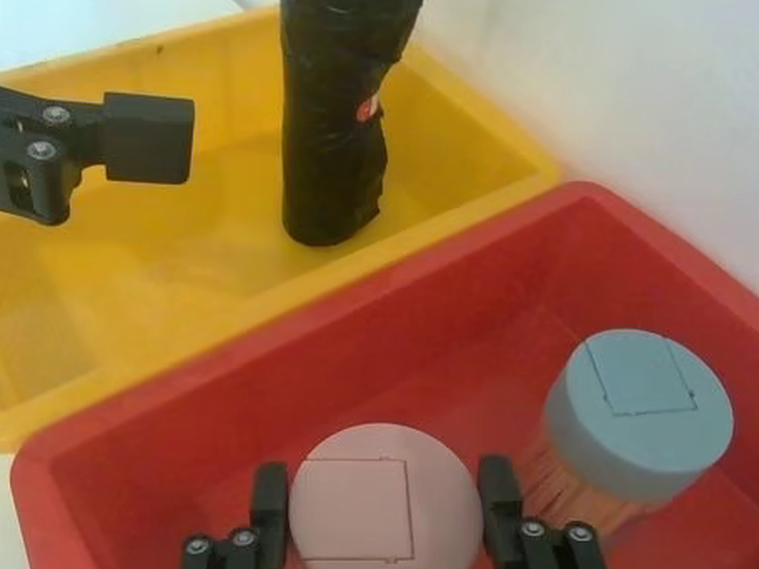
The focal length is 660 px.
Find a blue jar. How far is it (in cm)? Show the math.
Pixel: (644, 418)
Endpoints: (547, 401), (700, 477)
Apparent size = sqrt((700 - 547)**2 + (477 - 401)**2) = 171 px
Physical size ~ 4.5 cm
Distance = focal length * physical size / apparent size = 660 * 4.5 / 171 = 17.4 cm
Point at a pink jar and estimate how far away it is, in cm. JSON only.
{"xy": [378, 541], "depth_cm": 15.5}
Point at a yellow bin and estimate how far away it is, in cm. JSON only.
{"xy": [70, 325], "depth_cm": 28.2}
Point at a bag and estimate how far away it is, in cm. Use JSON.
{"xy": [337, 94], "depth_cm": 23.3}
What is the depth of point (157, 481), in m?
0.218
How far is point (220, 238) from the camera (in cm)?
31.3
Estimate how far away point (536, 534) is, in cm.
14.9
